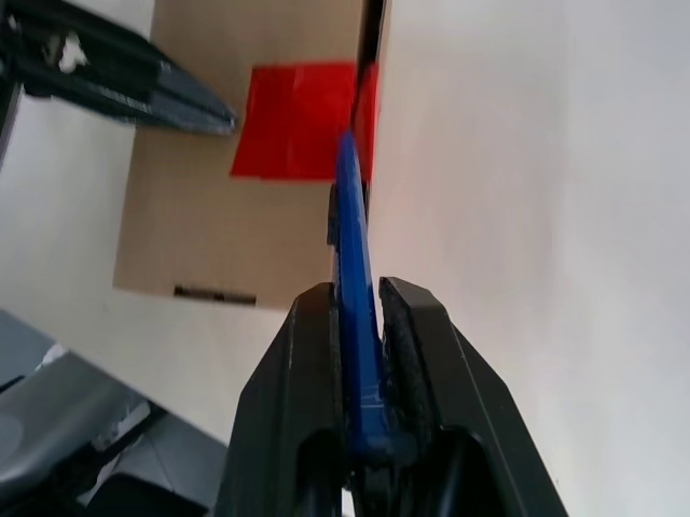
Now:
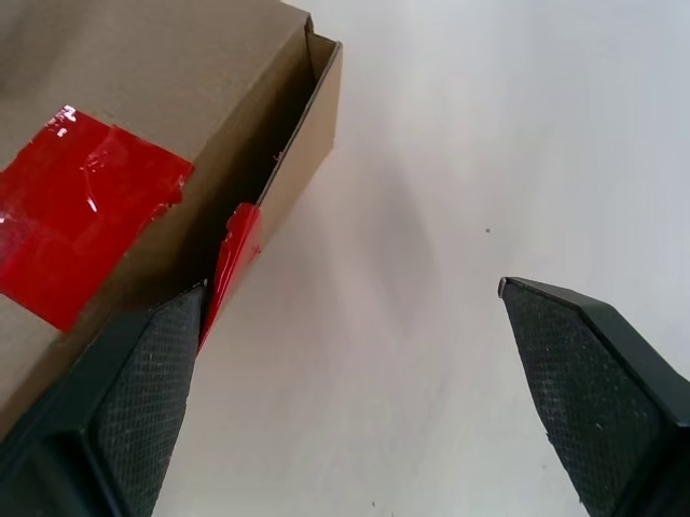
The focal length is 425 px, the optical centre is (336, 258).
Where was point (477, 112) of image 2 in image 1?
[467, 52]
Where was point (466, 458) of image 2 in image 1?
[470, 312]
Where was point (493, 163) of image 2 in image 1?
[481, 95]
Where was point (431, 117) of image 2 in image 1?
[430, 62]
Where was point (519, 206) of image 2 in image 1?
[503, 128]
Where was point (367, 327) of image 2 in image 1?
[396, 234]
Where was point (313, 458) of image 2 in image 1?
hidden
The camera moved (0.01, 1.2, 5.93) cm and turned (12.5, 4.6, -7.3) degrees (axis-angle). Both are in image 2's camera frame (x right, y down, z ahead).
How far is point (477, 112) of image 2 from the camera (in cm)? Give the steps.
Same point in image 1: (467, 52)
Lens distortion: small
Corrected for the turn = (467, 52) rotated by (-12.5, -4.6, 7.3) degrees = (440, 174)
Parallax in y = 174 − 112 = 62 px
Pixels from centre = 174 − 258 = -84 px
Depth = (focal length × move down − pixels from centre × move ahead) ÷ parallax = (425 × 1.2 − (-84) × 5.93) ÷ 62 = (510 − (-498.12)) ÷ 62 = 1008.12 ÷ 62 = 16.3 cm
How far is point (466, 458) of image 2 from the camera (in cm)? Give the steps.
Same point in image 1: (470, 312)
Lens distortion: small
Corrected for the turn = (470, 312) rotated by (-12.5, -4.6, 7.3) degrees = (426, 423)
Parallax in x = 426 − 466 = -40 px
Pixels from centre = 426 − 336 = 90 px
Depth = (focal length × move right − pixels from centre × move ahead) ÷ parallax = (425 × 0.01 − 90 × 5.93) ÷ (-40) = (4.25 − 533.7) ÷ (-40) = -529.45 ÷ (-40) = 13.2 cm
